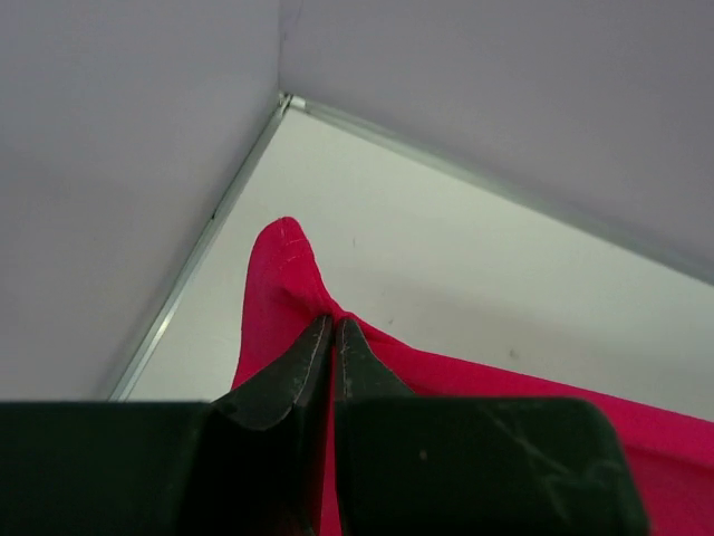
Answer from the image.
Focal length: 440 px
The estimated depth of the surface at (392, 389) from the camera is 8 centimetres.
The surface at (154, 344) and the surface at (522, 313) sit about 55 centimetres from each other.
In the comparison between the surface at (227, 116) and the surface at (318, 225), the closer to the camera is the surface at (227, 116).
